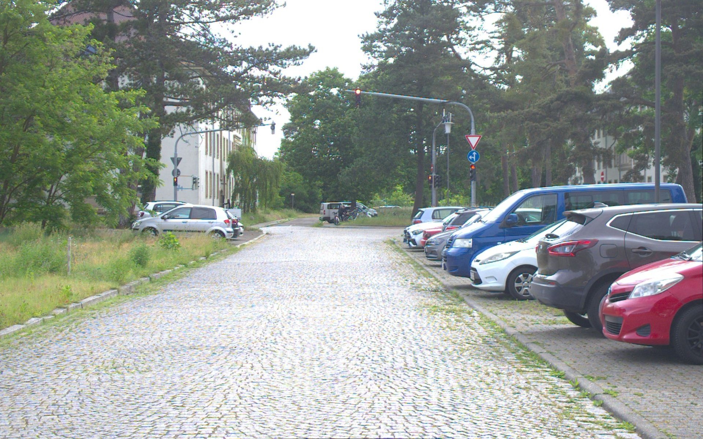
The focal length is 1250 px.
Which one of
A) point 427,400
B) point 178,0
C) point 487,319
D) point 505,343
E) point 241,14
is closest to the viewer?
point 427,400

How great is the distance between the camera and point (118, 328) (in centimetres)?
1579

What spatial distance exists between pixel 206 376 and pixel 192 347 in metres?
2.05

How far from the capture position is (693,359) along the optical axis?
12.1 metres

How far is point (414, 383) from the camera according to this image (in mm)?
10885

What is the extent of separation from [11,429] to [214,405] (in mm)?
1520

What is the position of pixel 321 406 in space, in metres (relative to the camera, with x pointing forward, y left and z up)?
(9.53, 0.21, -1.45)

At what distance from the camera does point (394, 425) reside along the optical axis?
345 inches

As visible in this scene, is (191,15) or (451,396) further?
(191,15)

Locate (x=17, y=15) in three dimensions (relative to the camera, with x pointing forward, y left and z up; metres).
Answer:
(43.18, 11.40, 6.81)

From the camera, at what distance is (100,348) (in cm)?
1346

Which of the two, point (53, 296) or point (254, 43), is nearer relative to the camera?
point (53, 296)

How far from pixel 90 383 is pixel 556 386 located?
4118 mm

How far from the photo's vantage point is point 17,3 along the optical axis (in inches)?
1743

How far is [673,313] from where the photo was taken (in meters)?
12.1

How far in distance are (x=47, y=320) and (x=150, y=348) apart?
3.87m

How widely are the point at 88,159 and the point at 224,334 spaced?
30.8m

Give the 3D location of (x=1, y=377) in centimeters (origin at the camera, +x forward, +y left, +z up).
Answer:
(1124, 311, -145)

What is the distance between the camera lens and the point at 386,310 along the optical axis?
1831 cm

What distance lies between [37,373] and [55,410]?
232 centimetres

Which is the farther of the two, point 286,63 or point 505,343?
point 286,63

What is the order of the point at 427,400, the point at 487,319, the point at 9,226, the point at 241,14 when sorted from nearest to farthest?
the point at 427,400 → the point at 487,319 → the point at 9,226 → the point at 241,14

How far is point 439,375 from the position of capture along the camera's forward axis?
37.4 feet
